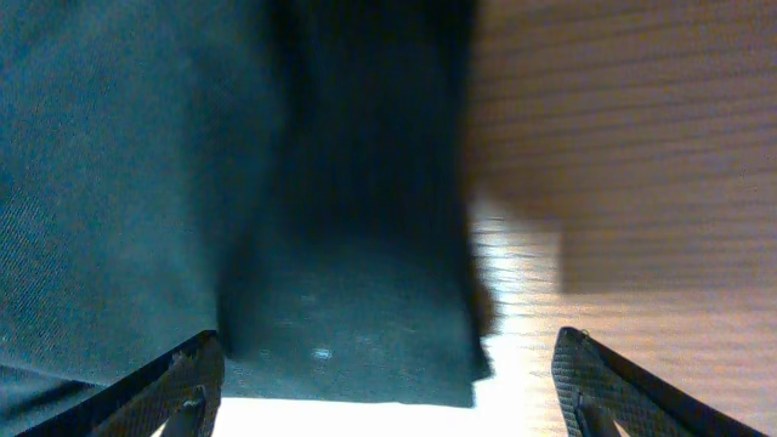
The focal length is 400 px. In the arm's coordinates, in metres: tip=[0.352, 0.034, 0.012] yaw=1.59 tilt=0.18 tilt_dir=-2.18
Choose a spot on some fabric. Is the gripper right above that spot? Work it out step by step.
Fabric: pixel (231, 196)
Going straight down, the gripper lands at: (396, 310)
Gap right in the picture ~ -0.045 m
Gap up in the picture ~ 0.034 m
Picture right, in the arm's axes = (cos(yaw), sin(yaw)) = (cos(1.59), sin(1.59)) = (-0.019, 1.000)
Picture up, in the arm's axes = (-sin(yaw), cos(yaw)) = (-1.000, -0.019)
Move = gap right * picture right + gap up * picture up = -0.045 * (-0.019, 1.000) + 0.034 * (-1.000, -0.019) = (-0.033, -0.046) m
Goal = tip + move = (0.352, 0.034) + (-0.033, -0.046) = (0.319, -0.012) m
Length of the move = sqrt((-0.033)**2 + (-0.046)**2) = 0.057 m
Lined up (within 0.02 m)? 0.057 >= 0.02, so no
